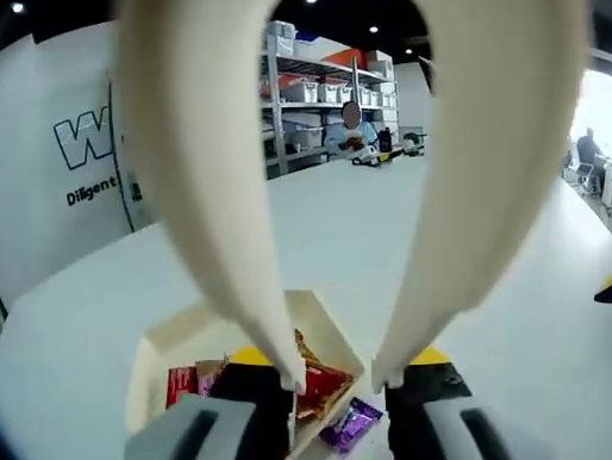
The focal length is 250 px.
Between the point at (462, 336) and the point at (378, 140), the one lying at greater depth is the point at (378, 140).
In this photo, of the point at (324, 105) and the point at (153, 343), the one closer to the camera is the point at (153, 343).
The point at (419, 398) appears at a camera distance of 57 mm.
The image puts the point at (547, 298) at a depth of 187 mm.
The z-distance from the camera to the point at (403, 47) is 3841 mm.
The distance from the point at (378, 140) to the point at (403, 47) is 4224 mm.
